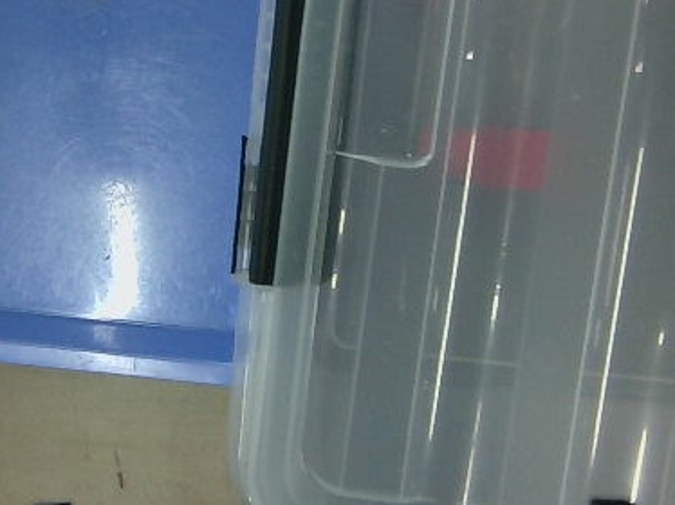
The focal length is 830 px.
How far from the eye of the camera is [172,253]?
0.485 metres

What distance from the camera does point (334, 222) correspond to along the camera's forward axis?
1.051 ft

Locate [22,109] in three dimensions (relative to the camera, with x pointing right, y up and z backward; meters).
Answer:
(-0.183, 0.083, -0.469)

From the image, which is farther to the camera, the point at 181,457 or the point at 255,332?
the point at 181,457

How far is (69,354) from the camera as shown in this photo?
0.466 meters

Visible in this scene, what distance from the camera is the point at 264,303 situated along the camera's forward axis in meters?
0.319

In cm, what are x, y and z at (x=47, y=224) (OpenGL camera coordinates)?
(-17.0, 1.6, -48.0)

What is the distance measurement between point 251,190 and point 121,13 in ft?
0.680

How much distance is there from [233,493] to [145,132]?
22.2cm

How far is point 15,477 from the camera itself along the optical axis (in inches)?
19.80

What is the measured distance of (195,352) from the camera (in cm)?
47.7

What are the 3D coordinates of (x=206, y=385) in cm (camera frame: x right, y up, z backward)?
(-7.8, -7.9, -49.7)

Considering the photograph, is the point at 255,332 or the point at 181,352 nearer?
the point at 255,332

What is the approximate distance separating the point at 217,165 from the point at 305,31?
18.8 cm

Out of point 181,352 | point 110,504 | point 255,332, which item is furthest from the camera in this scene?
point 110,504

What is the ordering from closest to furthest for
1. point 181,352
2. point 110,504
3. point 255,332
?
point 255,332 → point 181,352 → point 110,504

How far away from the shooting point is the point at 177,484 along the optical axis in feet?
1.663

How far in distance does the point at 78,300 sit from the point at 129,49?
150 mm

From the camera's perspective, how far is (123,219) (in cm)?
48.1

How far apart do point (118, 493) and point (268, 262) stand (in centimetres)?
26.4

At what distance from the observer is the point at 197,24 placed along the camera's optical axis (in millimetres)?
466

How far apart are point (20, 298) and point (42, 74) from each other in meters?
0.133
